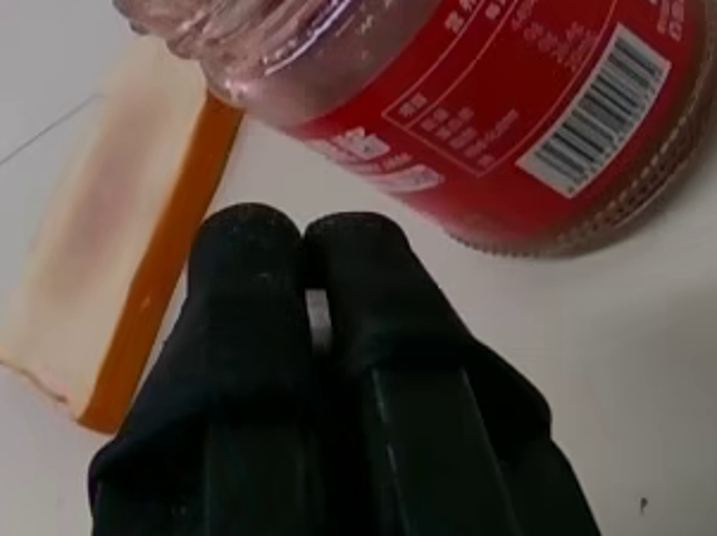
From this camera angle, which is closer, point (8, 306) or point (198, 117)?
point (198, 117)

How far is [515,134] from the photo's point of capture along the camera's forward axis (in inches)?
5.38

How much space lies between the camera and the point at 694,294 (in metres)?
0.146

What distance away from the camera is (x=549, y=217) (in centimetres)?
15.2

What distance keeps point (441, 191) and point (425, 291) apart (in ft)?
0.221

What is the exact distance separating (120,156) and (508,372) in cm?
24.4

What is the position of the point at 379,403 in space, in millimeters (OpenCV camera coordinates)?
(1, 10, 69)

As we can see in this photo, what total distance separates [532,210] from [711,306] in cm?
2.8

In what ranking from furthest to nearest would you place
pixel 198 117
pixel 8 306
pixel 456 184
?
pixel 8 306, pixel 198 117, pixel 456 184

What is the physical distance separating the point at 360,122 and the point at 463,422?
0.072 meters

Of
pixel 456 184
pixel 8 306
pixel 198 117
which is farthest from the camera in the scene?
pixel 8 306

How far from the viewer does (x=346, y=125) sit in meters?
0.134

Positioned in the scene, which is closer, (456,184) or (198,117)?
(456,184)

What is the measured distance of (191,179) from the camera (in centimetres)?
25.9

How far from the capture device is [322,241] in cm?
9.7

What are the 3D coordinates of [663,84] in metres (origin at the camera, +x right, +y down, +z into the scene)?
(0.044, -0.027, 0.143)

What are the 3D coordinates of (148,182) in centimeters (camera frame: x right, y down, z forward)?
(-6.2, -2.5, 27.2)

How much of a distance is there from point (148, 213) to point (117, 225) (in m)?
0.019

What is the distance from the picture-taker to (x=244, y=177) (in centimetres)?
25.7

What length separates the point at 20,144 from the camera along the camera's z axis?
0.442 meters

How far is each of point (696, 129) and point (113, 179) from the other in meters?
0.193

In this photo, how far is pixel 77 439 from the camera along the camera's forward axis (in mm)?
269
